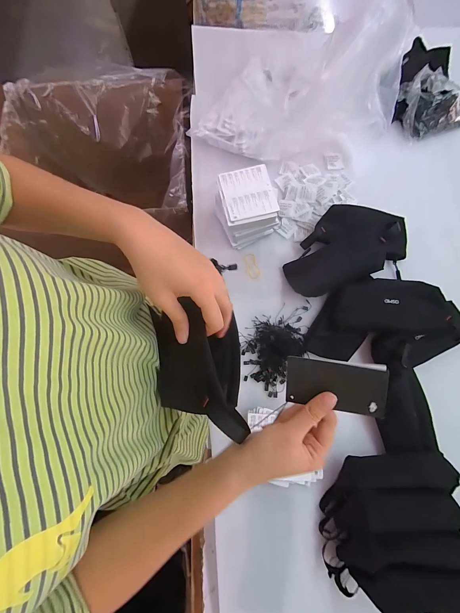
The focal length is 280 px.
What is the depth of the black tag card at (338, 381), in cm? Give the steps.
Opposite edges: (286, 381), (388, 391)
True size ≈ 9.8 cm
Apparent size = √((388 - 286)² + (391 - 381)²) = 102 px
Depth = focal length × true size / apparent size = 280 × 9.8 / 102 = 26.9 cm
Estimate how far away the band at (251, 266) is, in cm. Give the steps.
Opposite edges: (247, 254), (256, 279)
True size ≈ 5.5 cm
Apparent size = √((256 - 247)² + (279 - 254)²) = 27 px
Depth = focal length × true size / apparent size = 280 × 5.5 / 27 = 57.0 cm
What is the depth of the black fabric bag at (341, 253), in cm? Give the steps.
Opposite edges: (282, 270), (403, 217)
True size ≈ 25.7 cm
Apparent size = √((403 - 282)² + (270 - 217)²) = 132 px
Depth = focal length × true size / apparent size = 280 × 25.7 / 132 = 54.5 cm
